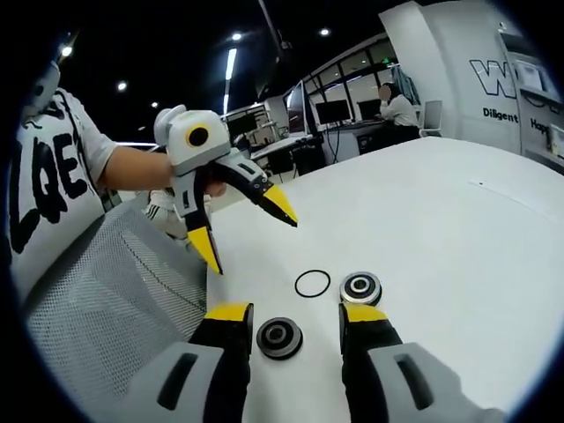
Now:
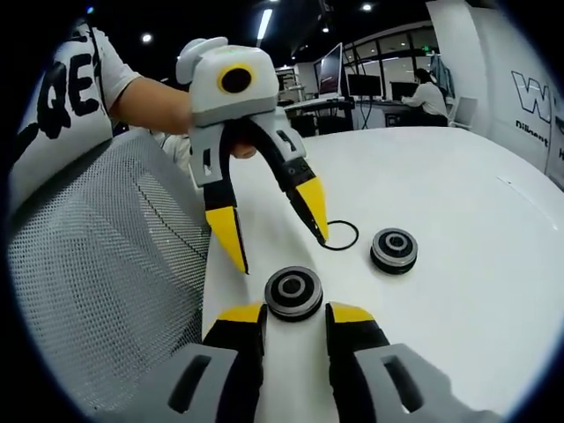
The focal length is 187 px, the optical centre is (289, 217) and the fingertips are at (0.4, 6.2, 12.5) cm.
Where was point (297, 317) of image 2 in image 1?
[284, 355]
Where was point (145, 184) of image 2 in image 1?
[142, 254]
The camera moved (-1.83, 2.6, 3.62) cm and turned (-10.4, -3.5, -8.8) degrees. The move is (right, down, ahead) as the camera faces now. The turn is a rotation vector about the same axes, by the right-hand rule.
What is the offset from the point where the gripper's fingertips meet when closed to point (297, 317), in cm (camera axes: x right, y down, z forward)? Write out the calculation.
In image 1: (284, 355)
Lens distortion: too large to triangulate
Depth ≈ 11.8 cm
Right of the camera ≈ 0.5 cm
Down from the camera ≈ 7.0 cm
Offset = (right, down, depth) - fingertips = (0.5, 7.0, 11.8) - (0.4, 6.2, 12.5) = (0.1, 0.8, -0.7) cm
Would closing now pinch that exact spot? yes
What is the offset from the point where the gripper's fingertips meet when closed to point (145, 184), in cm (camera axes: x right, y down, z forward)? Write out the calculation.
In image 1: (142, 254)
Lens distortion: too large to triangulate
Depth ≈ 18.4 cm
Right of the camera ≈ -18.3 cm
Down from the camera ≈ -4.1 cm
Offset = (right, down, depth) - fingertips = (-18.3, -4.1, 18.4) - (0.4, 6.2, 12.5) = (-18.7, -10.3, 5.9) cm
Would closing now pinch that exact spot? no
